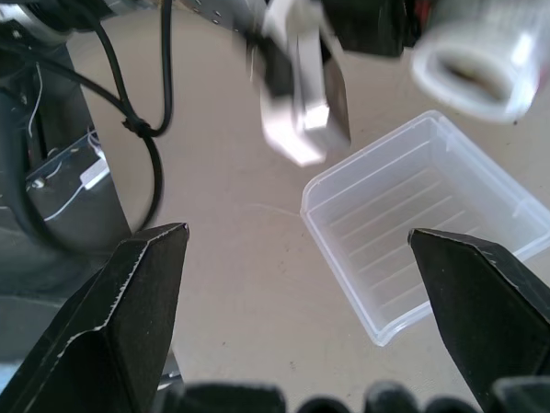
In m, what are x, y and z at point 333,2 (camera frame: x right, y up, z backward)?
(0.024, 0.085, -0.148)

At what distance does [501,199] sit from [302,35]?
0.187 m

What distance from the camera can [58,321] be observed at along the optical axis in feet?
0.199

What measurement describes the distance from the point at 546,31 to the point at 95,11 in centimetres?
25.4

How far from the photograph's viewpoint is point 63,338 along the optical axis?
0.188 ft

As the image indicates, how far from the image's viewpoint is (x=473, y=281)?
3.02 inches

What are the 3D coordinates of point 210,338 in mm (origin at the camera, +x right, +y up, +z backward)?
(-49, -100, -276)

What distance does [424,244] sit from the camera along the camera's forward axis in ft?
0.326

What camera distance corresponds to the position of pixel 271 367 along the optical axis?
0.829ft

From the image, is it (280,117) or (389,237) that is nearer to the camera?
(280,117)

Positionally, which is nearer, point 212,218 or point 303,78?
point 303,78

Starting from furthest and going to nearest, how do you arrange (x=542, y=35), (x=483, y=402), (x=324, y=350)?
(x=324, y=350)
(x=542, y=35)
(x=483, y=402)

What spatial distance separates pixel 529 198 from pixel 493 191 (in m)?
0.022

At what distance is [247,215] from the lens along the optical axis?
314 millimetres

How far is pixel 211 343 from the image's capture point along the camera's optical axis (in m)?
0.273

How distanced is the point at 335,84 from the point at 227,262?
18.5cm

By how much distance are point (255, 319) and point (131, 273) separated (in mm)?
217

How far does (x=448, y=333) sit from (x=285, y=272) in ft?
0.645

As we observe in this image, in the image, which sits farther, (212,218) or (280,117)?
(212,218)

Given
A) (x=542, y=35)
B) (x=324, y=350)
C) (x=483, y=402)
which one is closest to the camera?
(x=483, y=402)

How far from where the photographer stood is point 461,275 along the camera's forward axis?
0.081 meters

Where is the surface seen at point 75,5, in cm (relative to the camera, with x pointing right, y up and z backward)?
(-13.1, 13.2, -23.2)

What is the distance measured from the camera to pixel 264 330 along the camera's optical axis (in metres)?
0.265
